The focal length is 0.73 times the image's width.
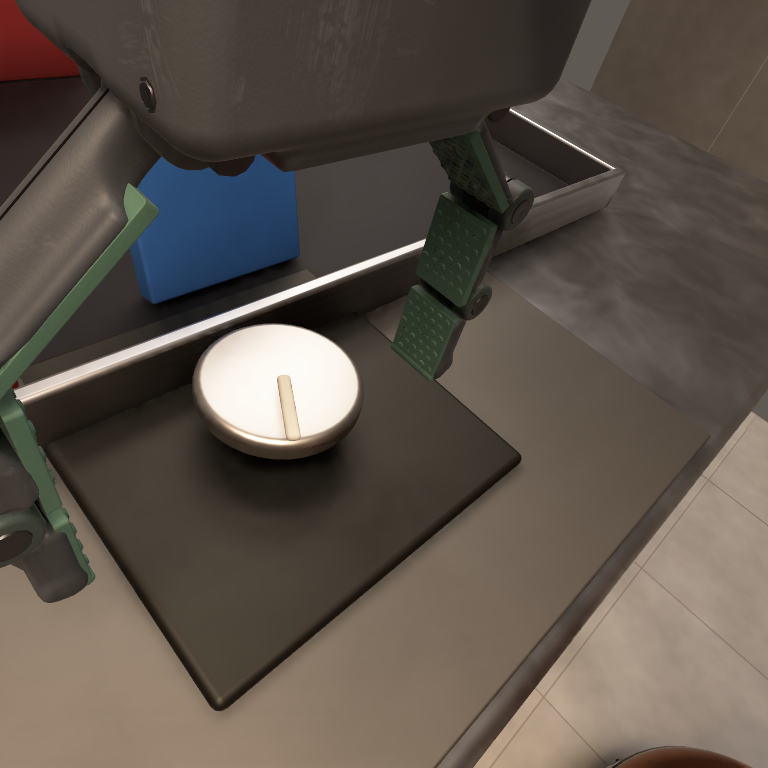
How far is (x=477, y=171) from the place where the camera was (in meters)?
0.17

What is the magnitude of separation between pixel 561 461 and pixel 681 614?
4.003 feet

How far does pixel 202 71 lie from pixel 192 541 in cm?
19.1

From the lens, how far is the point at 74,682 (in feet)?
0.62

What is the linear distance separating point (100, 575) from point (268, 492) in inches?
2.73

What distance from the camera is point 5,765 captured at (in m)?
0.17

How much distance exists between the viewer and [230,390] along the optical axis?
243 millimetres

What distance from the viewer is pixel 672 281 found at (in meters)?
0.47

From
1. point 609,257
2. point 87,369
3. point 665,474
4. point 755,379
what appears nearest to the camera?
point 87,369

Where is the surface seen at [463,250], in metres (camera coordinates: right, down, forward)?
(0.028, -0.047, 0.200)

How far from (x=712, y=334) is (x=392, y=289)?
25.4 centimetres

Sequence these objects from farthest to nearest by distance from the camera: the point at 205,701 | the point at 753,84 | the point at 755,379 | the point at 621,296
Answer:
the point at 753,84 > the point at 621,296 > the point at 755,379 > the point at 205,701

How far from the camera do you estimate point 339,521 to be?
24.3cm

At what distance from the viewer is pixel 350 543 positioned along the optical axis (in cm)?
23.7

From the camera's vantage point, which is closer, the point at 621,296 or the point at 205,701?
the point at 205,701

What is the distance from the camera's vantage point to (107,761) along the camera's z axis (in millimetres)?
176

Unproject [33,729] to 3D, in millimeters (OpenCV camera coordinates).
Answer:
(-109, 107, 177)

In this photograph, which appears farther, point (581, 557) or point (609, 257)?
point (609, 257)

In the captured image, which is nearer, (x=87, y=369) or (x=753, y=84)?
(x=87, y=369)

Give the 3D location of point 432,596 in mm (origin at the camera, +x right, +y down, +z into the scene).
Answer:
(20, 88, 235)

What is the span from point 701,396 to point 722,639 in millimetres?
1165

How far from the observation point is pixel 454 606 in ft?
0.77

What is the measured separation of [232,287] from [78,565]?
0.707ft
